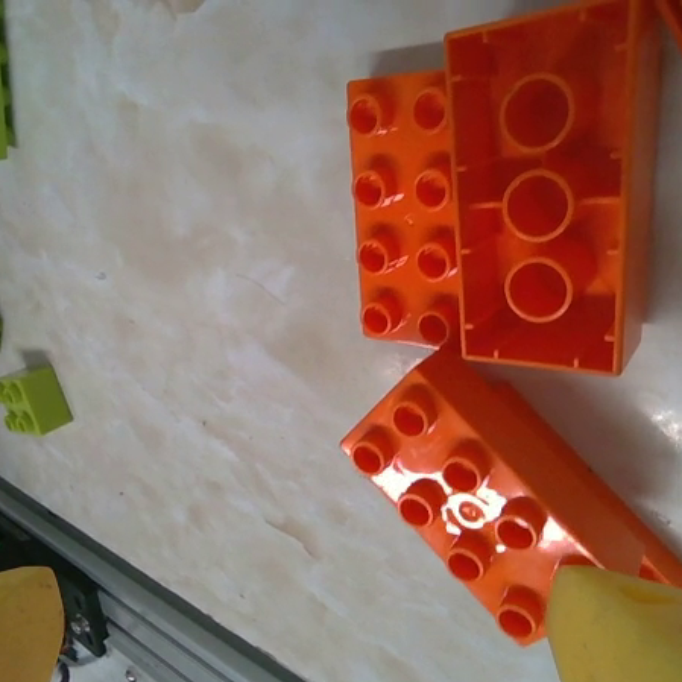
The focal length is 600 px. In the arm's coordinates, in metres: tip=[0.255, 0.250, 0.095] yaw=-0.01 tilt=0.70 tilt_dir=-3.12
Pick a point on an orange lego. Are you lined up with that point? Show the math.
Orange lego: at (505, 502)
Spot straight below the gripper: (458, 449)
Offset right in the picture ~ 0.011 m
Offset up in the picture ~ -0.009 m
Picture right, in the arm's axes = (cos(yaw), sin(yaw)) = (cos(-0.01), sin(-0.01)) = (1.000, -0.010)
Picture up, in the arm's axes = (-sin(yaw), cos(yaw)) = (0.010, 1.000)
Move = offset right * picture right + offset up * picture up = 0.011 * (1.000, -0.010) + (-0.009) * (0.010, 1.000) = (0.011, -0.009) m
Goal = tip + move = (0.255, 0.250) + (0.011, -0.009) = (0.266, 0.241) m
Distance to move = sqrt(0.011**2 + (-0.009)**2) = 0.014 m
Lined up (within 0.02 m)? 0.014 < 0.02, so yes
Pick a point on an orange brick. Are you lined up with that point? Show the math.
Orange brick: at (397, 113)
Spot straight below the gripper: (458, 449)
Offset right in the picture ~ -0.033 m
Offset up in the picture ~ 0.065 m
Picture right, in the arm's axes = (cos(yaw), sin(yaw)) = (cos(-0.01), sin(-0.01)) = (1.000, -0.010)
Picture up, in the arm's axes = (-sin(yaw), cos(yaw)) = (0.010, 1.000)
Move = offset right * picture right + offset up * picture up = -0.033 * (1.000, -0.010) + 0.065 * (0.010, 1.000) = (-0.032, 0.065) m
Goal = tip + move = (0.255, 0.250) + (-0.032, 0.065) = (0.223, 0.315) m
Distance to move = sqrt((-0.032)**2 + 0.065**2) = 0.072 m
Lined up (within 0.02 m)? 0.072 >= 0.02, so no
